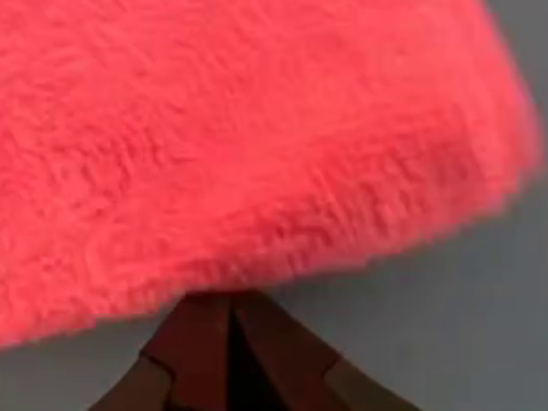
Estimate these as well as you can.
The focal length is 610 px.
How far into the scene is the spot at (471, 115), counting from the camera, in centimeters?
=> 11.6
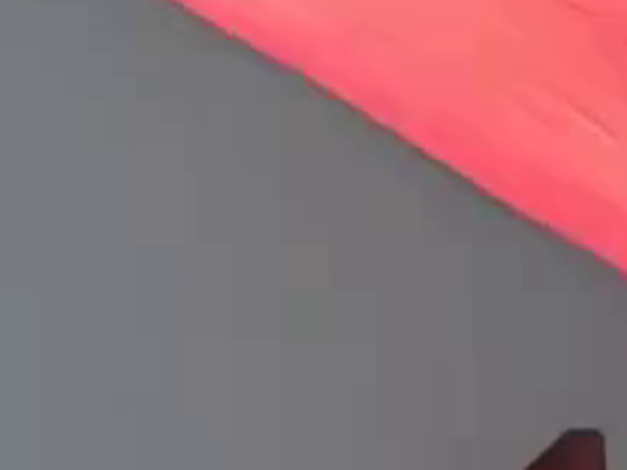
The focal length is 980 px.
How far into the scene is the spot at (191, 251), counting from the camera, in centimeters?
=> 19.9
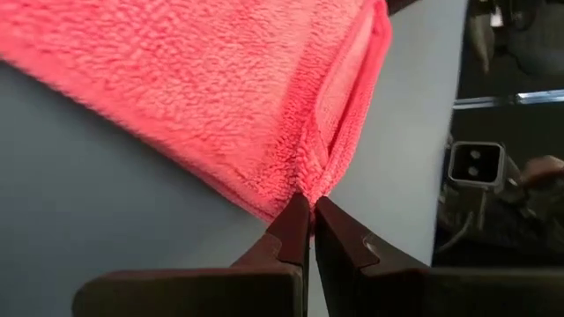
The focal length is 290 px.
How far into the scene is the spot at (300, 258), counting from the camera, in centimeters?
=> 6.2
